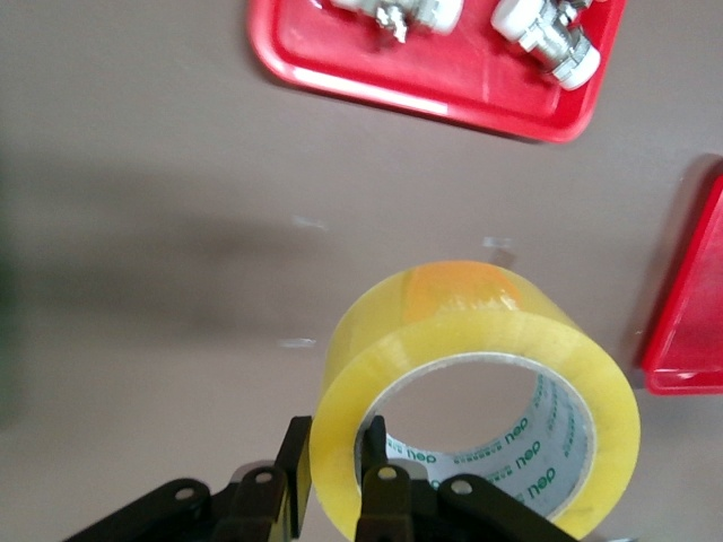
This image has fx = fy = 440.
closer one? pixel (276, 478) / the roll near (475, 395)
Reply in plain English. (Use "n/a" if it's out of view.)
Pixel (276, 478), by the look of it.
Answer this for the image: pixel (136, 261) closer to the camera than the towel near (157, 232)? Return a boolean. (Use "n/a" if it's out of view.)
n/a
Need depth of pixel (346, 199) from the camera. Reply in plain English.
It's 42.4 cm away.
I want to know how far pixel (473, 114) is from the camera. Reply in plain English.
I'd say 41.4 cm.
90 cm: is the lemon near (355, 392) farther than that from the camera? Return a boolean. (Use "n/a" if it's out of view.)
n/a
